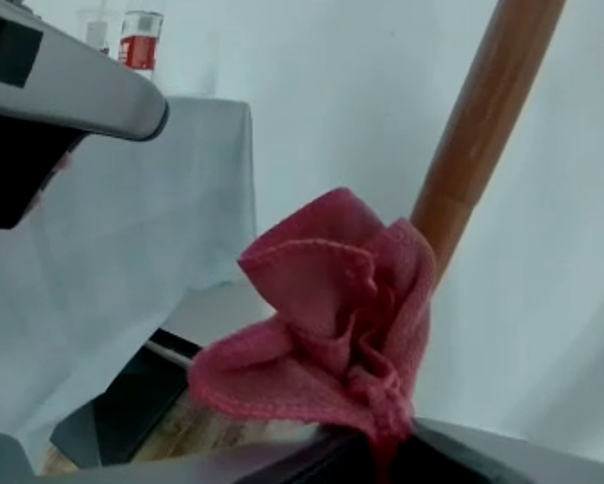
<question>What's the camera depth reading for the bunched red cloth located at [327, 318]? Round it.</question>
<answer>Approximately 10 centimeters</answer>
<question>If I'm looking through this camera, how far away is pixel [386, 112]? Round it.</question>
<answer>Approximately 35 centimeters</answer>
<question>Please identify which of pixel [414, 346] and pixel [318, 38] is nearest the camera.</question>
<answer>Pixel [414, 346]</answer>
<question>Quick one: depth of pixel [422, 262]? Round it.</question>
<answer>Approximately 9 centimeters</answer>
